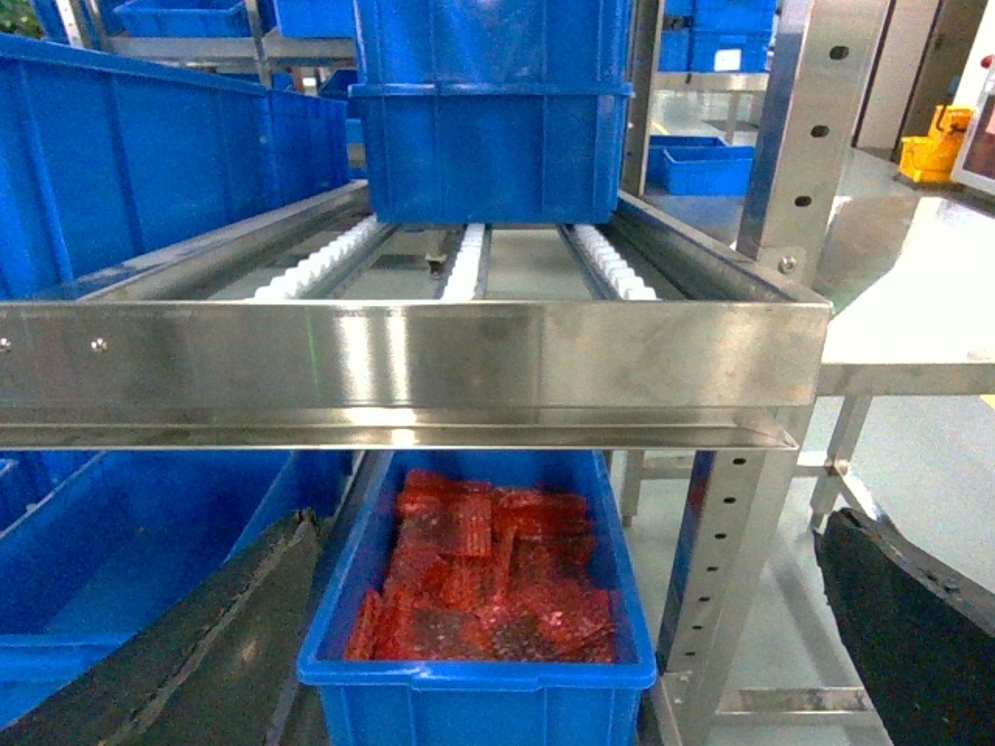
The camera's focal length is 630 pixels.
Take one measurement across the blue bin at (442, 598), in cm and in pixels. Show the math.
Actual size ≈ 34.1 cm
Opposite edges: (324, 598), (638, 598)
Size in pixels = 638 - 324 = 314 px
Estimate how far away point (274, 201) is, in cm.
84.4
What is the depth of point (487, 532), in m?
0.903
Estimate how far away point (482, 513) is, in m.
0.935
